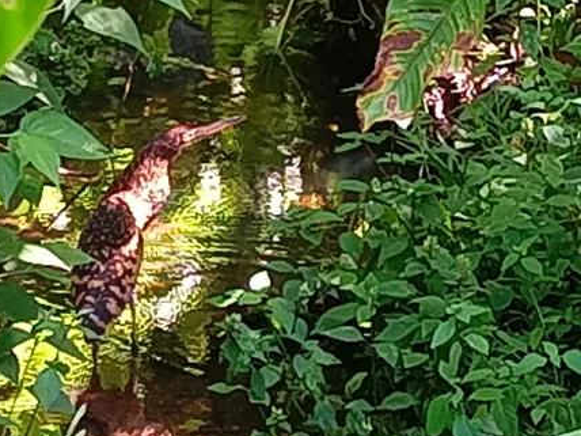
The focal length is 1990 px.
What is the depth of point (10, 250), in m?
3.601
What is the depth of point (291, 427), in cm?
442.3
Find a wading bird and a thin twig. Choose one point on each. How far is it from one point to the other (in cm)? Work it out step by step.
Wading bird: at (126, 228), depth ≈ 455.4 cm
Thin twig: at (12, 406), depth ≈ 419.1 cm
Gap in the image plane ≈ 44.6 cm
Depth gap = 455.4 − 419.1 = 36.3 cm
Distance = √(gap in the image plane² + depth gap²) = √(44.6² + 36.3²) = 57.5 cm
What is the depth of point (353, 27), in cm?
634.5
